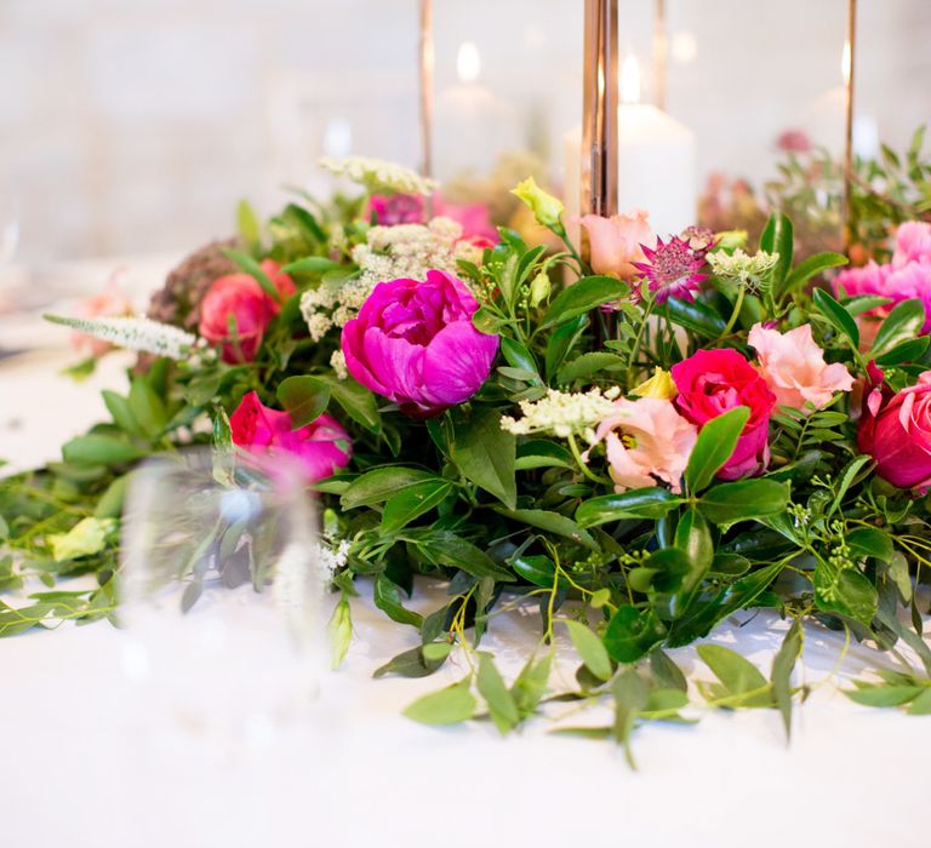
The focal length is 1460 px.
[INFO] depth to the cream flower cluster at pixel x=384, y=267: 72.8 centimeters
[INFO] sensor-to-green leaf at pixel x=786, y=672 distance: 59.1 centimeters
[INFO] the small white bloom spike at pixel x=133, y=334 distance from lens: 79.1 centimeters
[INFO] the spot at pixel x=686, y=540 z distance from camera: 60.8 centimeters
